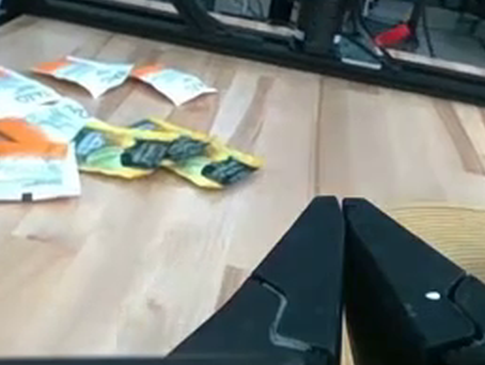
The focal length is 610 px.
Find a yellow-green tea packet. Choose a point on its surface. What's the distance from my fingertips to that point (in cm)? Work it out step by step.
Where the fingertips would meet: at (354, 230), depth ≈ 10.9 cm
Yellow-green tea packet: at (119, 151), depth ≈ 47.4 cm
Ahead = object depth - fingertip depth = 47.4 - 10.9 = 36.5 cm
Right of the fingertips ≈ -14.7 cm
Down from the fingertips ≈ 0.1 cm
Total distance = sqrt(ahead^2 + right^2 + down^2) = sqrt(36.5^2 + (-14.7)^2 + 0.1^2) = 39.3 cm
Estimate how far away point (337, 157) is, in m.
0.558
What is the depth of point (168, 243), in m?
0.392
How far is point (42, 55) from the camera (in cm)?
63.5
